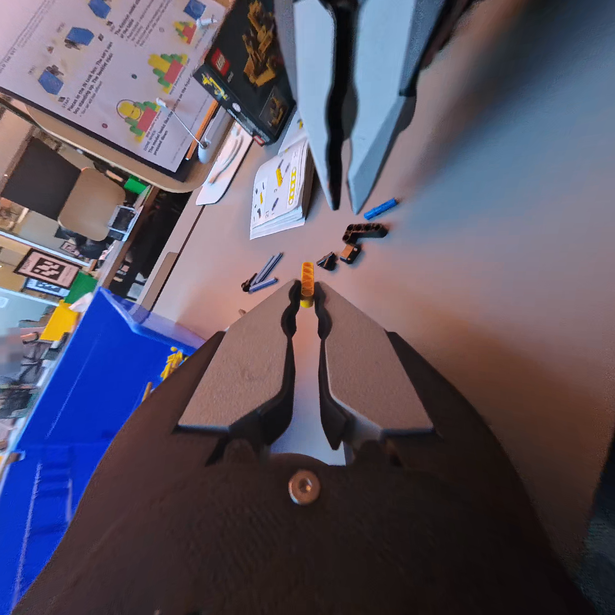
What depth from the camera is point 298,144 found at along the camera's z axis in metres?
0.268

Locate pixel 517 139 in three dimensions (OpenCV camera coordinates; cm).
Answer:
(11.4, -9.1, 14.0)

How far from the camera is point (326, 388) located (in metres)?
0.074

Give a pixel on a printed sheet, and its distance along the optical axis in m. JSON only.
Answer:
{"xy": [100, 76], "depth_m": 0.353}

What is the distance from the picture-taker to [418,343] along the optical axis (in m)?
0.135

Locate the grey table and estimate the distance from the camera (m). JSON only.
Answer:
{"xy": [499, 299], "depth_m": 0.118}

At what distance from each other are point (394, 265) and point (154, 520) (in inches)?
6.20

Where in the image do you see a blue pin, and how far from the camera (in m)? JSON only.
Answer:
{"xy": [380, 209], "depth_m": 0.184}

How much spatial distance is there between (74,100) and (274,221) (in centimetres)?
33.4

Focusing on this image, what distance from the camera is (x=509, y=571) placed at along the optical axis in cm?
4.0

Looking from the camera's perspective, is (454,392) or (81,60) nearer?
(454,392)

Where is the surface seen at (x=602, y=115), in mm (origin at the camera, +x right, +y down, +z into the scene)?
(134, -88, 118)

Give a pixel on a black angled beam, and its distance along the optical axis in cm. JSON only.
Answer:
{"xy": [365, 231], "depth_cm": 18.1}

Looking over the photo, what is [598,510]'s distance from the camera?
0.080 m

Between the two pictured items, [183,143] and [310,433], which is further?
[183,143]

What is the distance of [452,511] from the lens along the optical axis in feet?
0.153

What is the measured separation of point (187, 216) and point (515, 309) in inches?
25.64

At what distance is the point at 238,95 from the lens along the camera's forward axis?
0.339 m

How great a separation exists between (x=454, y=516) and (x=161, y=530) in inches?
2.02

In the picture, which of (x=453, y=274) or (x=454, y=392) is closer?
(x=454, y=392)

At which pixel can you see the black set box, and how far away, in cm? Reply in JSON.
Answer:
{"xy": [246, 73], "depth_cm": 33.9}

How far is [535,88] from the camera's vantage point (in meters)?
0.144

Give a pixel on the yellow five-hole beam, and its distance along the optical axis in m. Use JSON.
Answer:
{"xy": [307, 282], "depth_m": 0.140}
